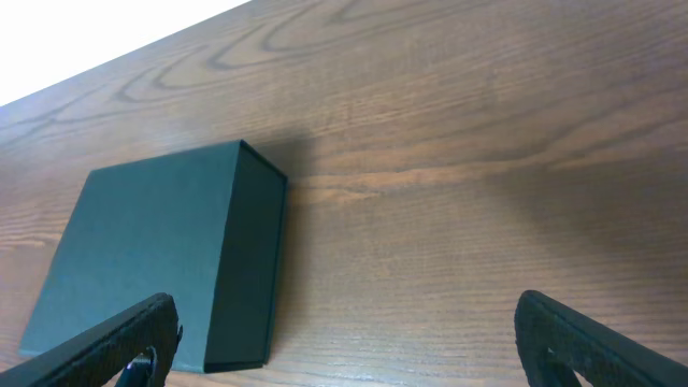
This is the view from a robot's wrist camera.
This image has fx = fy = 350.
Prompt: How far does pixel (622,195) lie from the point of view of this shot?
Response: ~24 centimetres

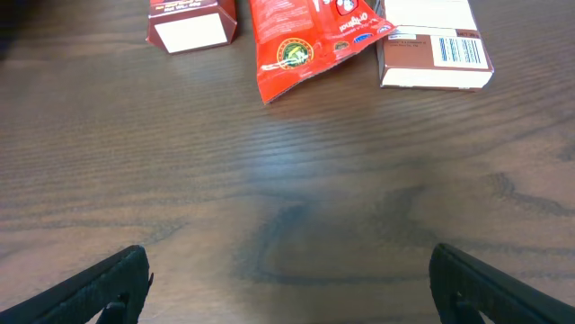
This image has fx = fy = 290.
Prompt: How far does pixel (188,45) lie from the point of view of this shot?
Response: ~26 centimetres

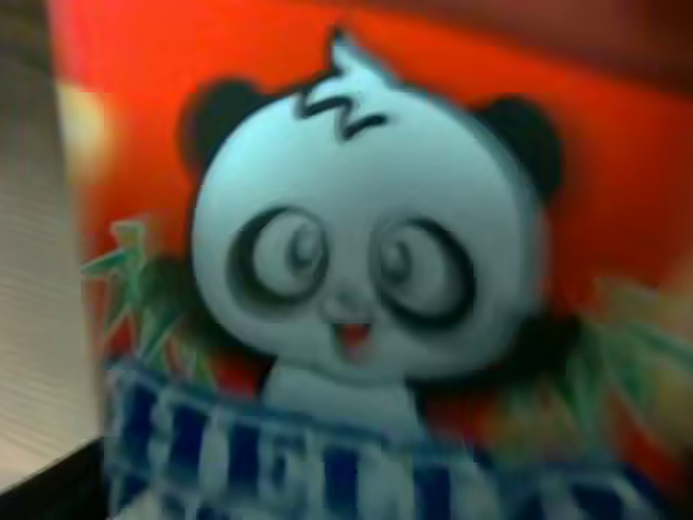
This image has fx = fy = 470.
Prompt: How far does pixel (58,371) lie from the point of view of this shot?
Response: ~22 centimetres

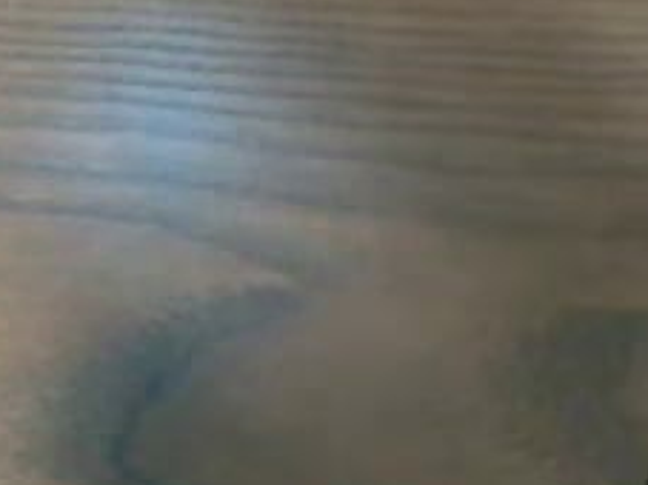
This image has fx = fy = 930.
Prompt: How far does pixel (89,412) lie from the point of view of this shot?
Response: ~18 centimetres

